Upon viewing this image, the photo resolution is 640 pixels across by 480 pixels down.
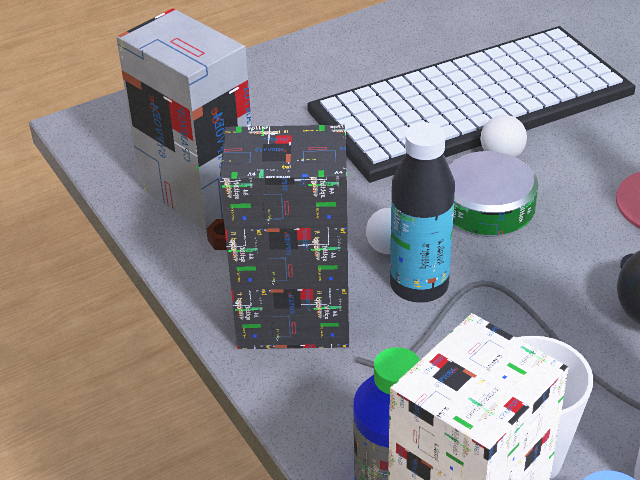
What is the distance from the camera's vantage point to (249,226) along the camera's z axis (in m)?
0.853

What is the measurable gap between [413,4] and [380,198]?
0.347 m

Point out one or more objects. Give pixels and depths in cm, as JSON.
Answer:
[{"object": "box", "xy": [183, 108], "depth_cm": 96.9}, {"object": "keyboard", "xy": [471, 97], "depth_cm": 116.3}]

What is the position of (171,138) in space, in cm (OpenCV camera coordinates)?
(-12.6, -8.6, 100.8)

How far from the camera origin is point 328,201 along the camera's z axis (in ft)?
2.749

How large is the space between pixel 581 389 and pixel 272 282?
24.0cm

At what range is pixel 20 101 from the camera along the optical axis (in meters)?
2.461

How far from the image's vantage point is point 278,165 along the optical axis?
2.733ft

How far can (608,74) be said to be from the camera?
1.188 metres

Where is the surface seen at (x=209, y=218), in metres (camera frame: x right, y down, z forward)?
(-0.097, -0.019, 1.041)

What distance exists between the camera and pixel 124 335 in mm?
1943

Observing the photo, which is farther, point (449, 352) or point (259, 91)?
point (259, 91)

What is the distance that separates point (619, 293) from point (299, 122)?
38.4cm

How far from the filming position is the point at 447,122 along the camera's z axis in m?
1.133

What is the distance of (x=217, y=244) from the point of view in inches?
40.33

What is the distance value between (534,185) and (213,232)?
282mm

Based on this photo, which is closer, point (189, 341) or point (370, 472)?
point (370, 472)

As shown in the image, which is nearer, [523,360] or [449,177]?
[523,360]
